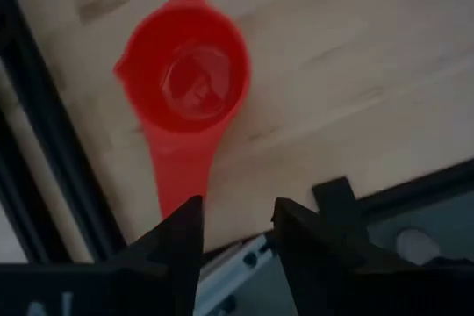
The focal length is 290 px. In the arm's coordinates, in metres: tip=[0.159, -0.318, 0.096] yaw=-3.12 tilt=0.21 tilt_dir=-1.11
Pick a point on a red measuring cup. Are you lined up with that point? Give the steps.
Red measuring cup: at (182, 68)
Spot straight below the gripper: (243, 165)
Error right in the image ≈ -0.044 m
Error up in the image ≈ 0.070 m
Image right, in the arm's axes = (cos(yaw), sin(yaw)) = (cos(-3.12), sin(-3.12)) = (-1.000, -0.022)
Image up, in the arm's axes = (-sin(yaw), cos(yaw)) = (0.022, -1.000)
Move = error right × image right + error up × image up = -0.044 × (-1.000, -0.022) + 0.070 × (0.022, -1.000) = (0.046, -0.069) m
Goal = tip + move = (0.159, -0.318) + (0.046, -0.069) = (0.205, -0.387) m
Distance to move = √(0.046² + (-0.069)²) = 0.083 m
Lined up (within 0.02 m)? 0.083 ≥ 0.02, so no
